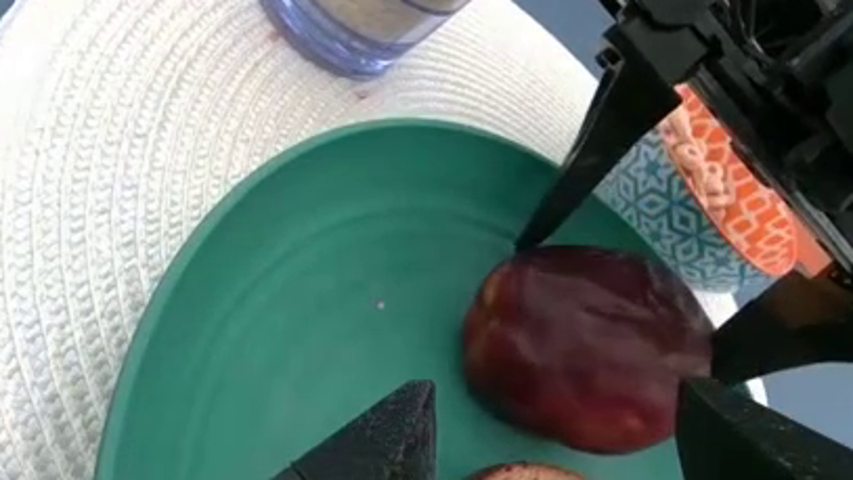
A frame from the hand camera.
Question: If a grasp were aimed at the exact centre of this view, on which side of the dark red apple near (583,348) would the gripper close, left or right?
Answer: left

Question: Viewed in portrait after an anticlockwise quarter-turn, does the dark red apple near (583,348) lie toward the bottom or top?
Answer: top

